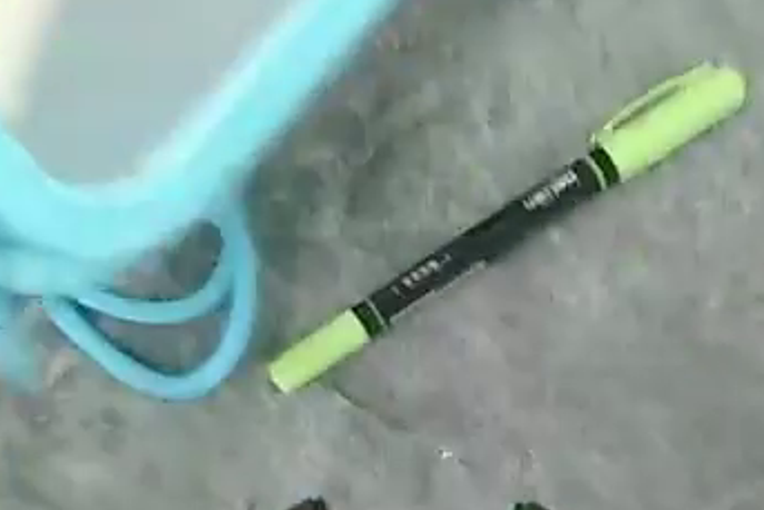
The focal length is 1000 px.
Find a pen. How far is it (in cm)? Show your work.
Pixel: (693, 101)
Opposite edges: (271, 373), (735, 74)
Size in the image = sqrt((735 - 271)**2 + (373 - 74)**2) = 552 px
True size ~ 14.3 cm
Depth = focal length * true size / size in the image = 1000 * 14.3 / 552 = 25.9 cm
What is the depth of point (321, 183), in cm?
25.6
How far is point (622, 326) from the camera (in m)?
0.265
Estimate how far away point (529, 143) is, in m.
0.262
